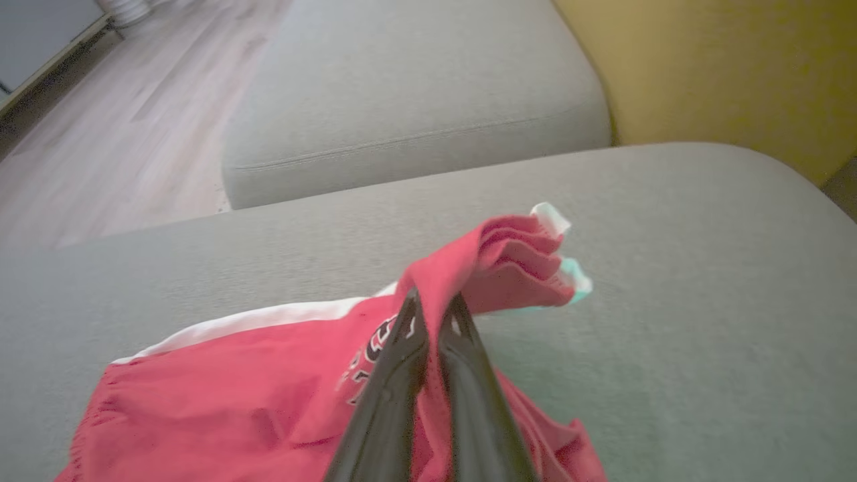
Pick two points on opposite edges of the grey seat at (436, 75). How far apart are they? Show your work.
Physical span ~ 50.6 cm
Edge pixels: (237, 109), (581, 51)
Span in pixels = sqrt((581 - 237)**2 + (109 - 51)**2) = 349 px
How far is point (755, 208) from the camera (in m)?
0.239
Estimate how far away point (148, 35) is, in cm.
204.3
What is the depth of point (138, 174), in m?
1.136
